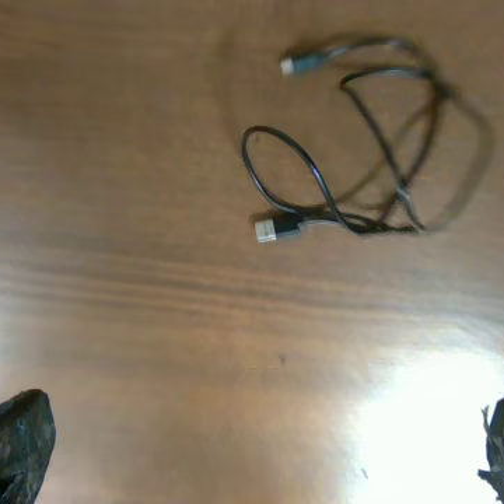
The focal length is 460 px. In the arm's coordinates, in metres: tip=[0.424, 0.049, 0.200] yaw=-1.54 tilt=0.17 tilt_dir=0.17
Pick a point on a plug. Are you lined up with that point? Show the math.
Plug: pixel (276, 228)
Where the gripper would land: (283, 220)
Error right in the picture ≈ -0.005 m
Error up in the picture ≈ -0.006 m
Picture right, in the arm's axes = (cos(yaw), sin(yaw)) = (cos(-1.54), sin(-1.54)) = (0.031, -1.000)
Picture up, in the arm's axes = (-sin(yaw), cos(yaw)) = (1.000, 0.031)
Move = error right × picture right + error up × picture up = -0.005 × (0.031, -1.000) + (-0.006) × (1.000, 0.031) = (-0.006, 0.005) m
Target = tip + move = (0.424, 0.049) + (-0.006, 0.005) = (0.418, 0.054) m
Distance to move = √((-0.006)² + 0.005²) = 0.008 m
Lined up (within 0.02 m)? 0.008 < 0.02, so yes
